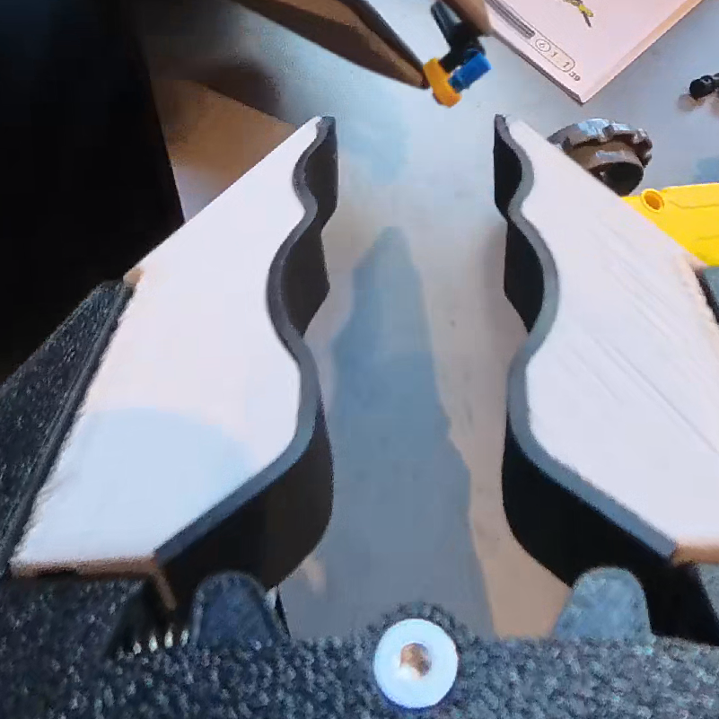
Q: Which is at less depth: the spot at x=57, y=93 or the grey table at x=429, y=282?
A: grey table at x=429, y=282
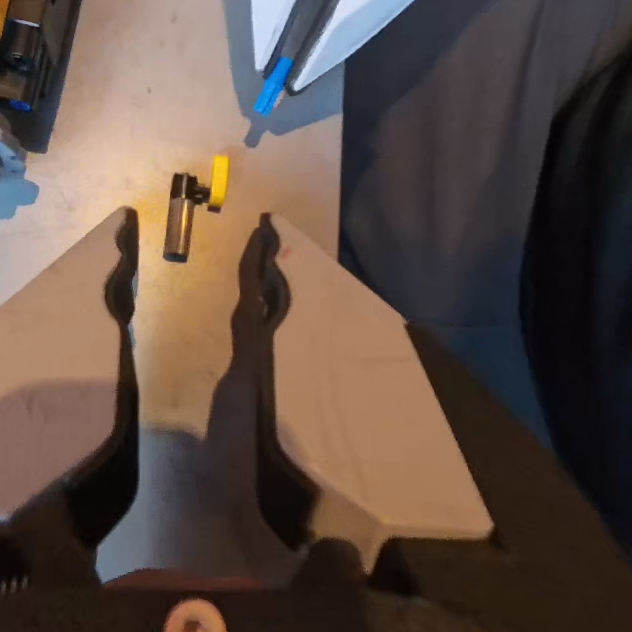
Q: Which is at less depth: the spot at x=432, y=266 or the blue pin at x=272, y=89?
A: blue pin at x=272, y=89
